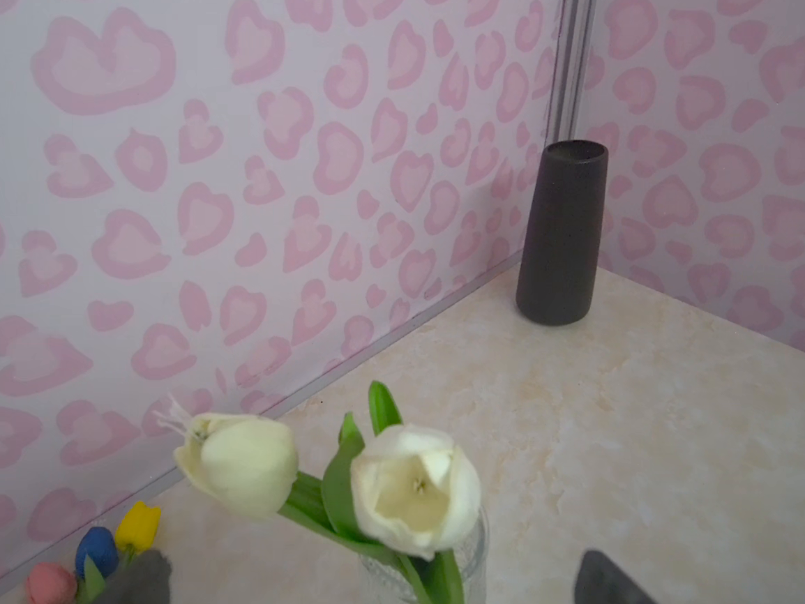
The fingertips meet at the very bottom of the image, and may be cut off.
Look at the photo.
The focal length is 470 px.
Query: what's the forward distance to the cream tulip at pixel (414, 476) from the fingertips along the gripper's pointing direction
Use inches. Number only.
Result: 0.8
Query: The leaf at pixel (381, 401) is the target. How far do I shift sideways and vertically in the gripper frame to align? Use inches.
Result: 0.3 to the right; 1.3 down
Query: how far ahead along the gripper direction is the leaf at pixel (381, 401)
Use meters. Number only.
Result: 0.099
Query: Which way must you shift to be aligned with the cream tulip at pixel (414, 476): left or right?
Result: right
